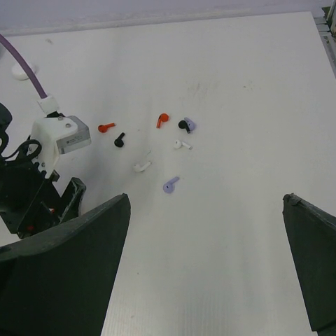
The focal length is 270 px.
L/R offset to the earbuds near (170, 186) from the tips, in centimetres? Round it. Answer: 6 centimetres to the left
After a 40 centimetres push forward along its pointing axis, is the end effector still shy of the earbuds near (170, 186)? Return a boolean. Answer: false
